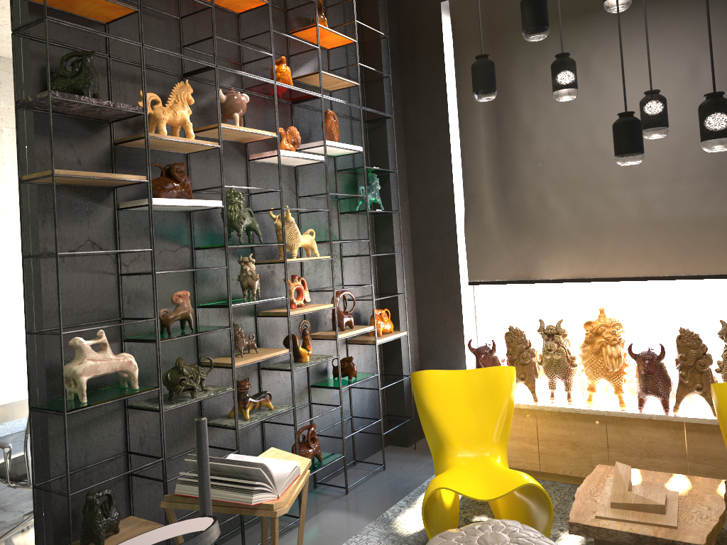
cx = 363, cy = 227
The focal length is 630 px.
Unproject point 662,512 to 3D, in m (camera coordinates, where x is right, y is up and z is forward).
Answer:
(1.41, -1.35, 2.96)

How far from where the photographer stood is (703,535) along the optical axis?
9.04 feet

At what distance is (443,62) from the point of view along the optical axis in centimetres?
531

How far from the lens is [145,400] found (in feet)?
10.7

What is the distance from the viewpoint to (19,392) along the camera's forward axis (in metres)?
2.81

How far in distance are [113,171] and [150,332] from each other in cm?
87

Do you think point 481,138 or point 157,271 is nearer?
point 157,271

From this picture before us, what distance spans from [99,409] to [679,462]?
3.33 m

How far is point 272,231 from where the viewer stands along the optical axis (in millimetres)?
4229

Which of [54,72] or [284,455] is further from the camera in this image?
[284,455]

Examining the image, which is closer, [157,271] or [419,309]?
[157,271]

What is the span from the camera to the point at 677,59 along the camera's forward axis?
435 centimetres

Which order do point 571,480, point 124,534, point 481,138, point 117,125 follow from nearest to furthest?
point 124,534 < point 117,125 < point 571,480 < point 481,138

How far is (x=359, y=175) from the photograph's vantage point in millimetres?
5194

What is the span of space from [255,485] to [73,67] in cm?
213

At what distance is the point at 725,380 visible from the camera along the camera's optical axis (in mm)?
3705

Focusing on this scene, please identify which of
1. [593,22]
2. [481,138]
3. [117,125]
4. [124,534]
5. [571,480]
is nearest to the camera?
[124,534]

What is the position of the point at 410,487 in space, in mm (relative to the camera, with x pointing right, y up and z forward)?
(321, -1795, 4331)

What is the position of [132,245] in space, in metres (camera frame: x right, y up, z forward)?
(-1.21, -0.10, 3.29)

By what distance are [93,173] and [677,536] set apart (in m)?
3.06

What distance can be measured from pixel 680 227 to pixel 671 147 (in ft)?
1.84

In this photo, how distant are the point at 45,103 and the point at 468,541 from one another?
2691 mm

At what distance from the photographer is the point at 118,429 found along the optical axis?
10.3 feet
